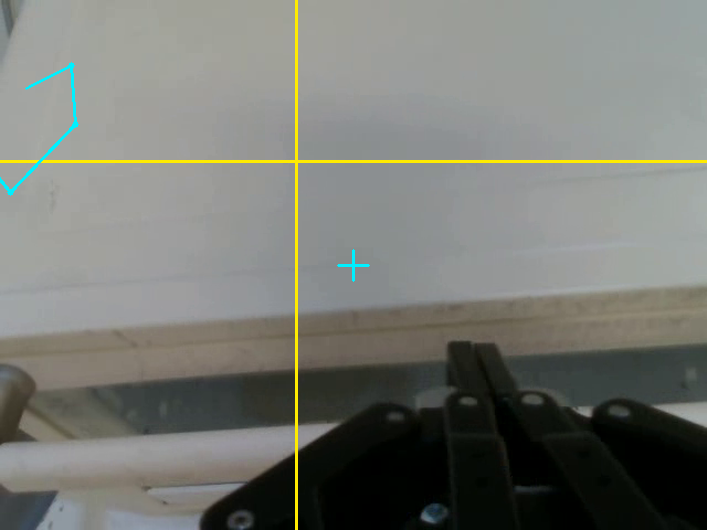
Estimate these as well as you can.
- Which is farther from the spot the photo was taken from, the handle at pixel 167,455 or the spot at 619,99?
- the spot at 619,99
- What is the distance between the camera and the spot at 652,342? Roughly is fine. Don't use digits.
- twenty-nine centimetres
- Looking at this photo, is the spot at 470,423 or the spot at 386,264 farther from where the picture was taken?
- the spot at 386,264
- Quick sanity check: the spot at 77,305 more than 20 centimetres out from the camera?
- yes
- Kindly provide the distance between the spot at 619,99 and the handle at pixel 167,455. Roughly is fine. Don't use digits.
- twenty-five centimetres
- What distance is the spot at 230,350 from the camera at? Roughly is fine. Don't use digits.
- twenty-nine centimetres
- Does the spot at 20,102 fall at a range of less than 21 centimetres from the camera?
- no
